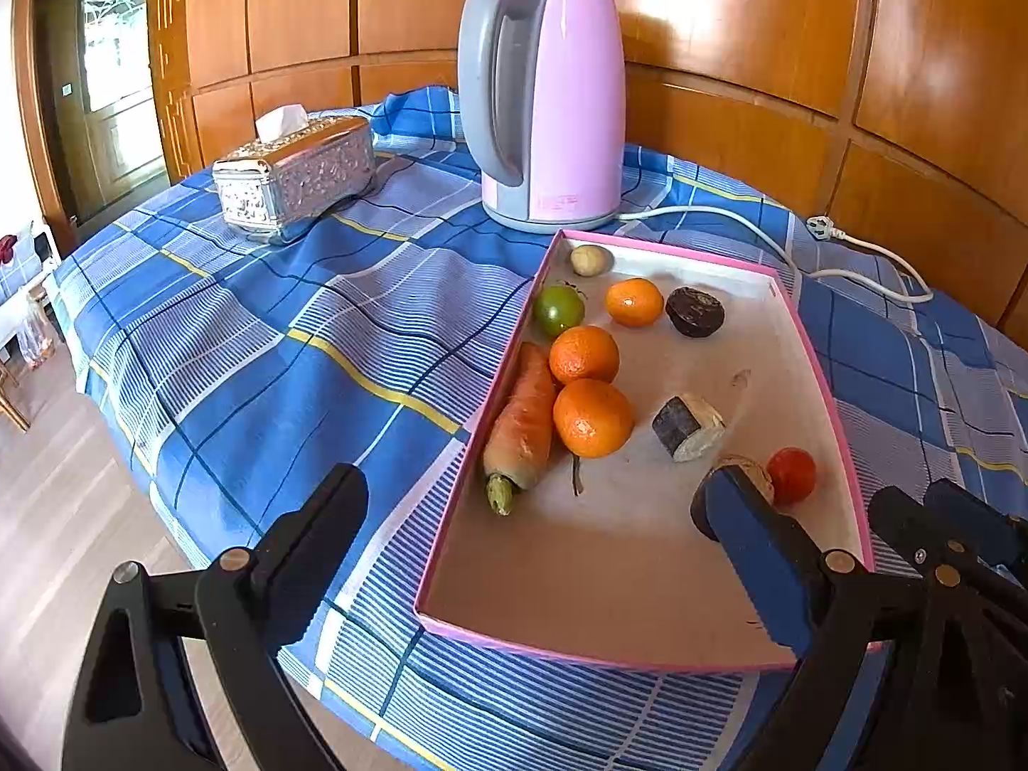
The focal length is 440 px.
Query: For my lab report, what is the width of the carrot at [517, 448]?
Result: about 2.7 centimetres
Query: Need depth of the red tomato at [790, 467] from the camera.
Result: about 18.4 centimetres
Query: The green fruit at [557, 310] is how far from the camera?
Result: about 26.7 centimetres
